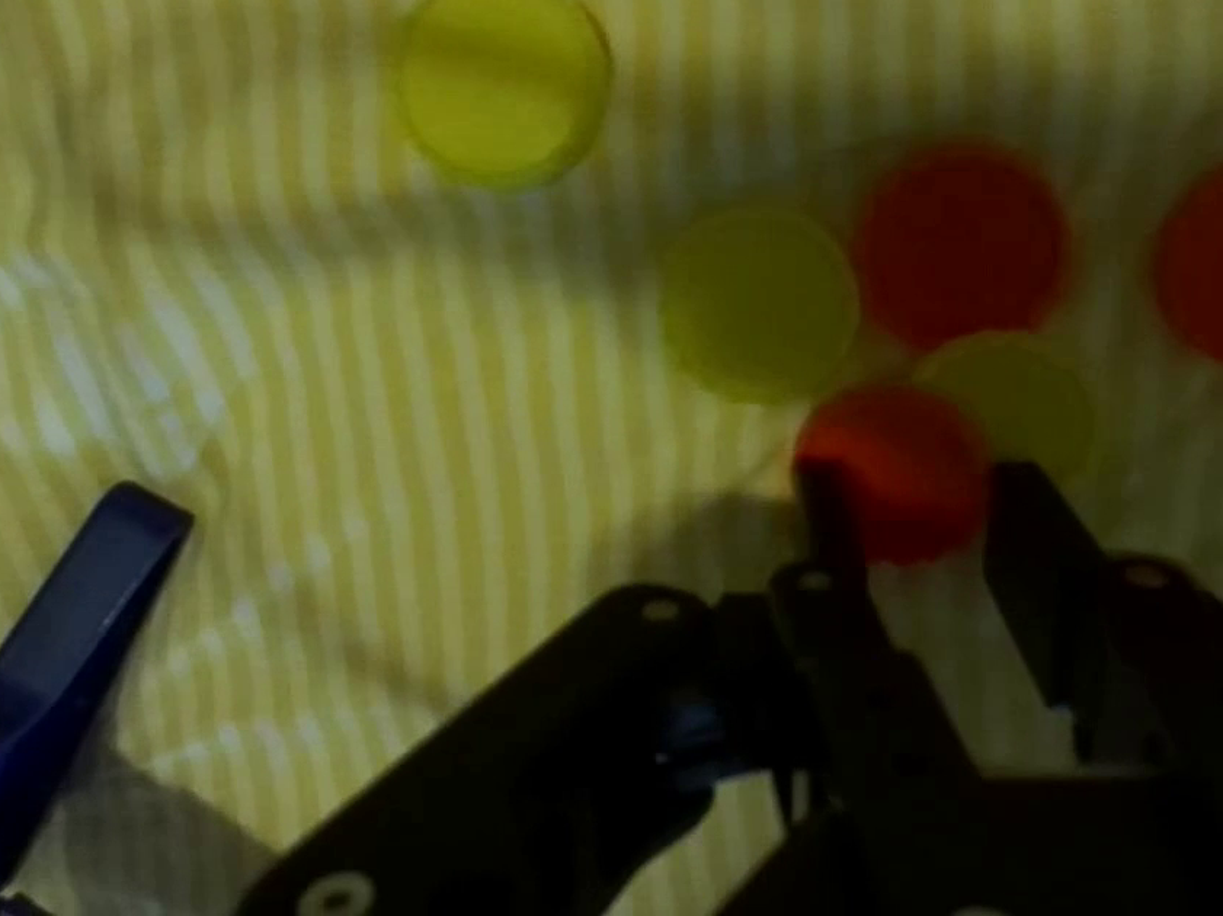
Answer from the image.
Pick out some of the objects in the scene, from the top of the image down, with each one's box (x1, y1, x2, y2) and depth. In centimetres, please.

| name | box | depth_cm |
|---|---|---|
| yellow plastic disc | [660, 205, 859, 403] | 16.8 |
| yellow plastic disc | [916, 333, 1096, 478] | 16.5 |

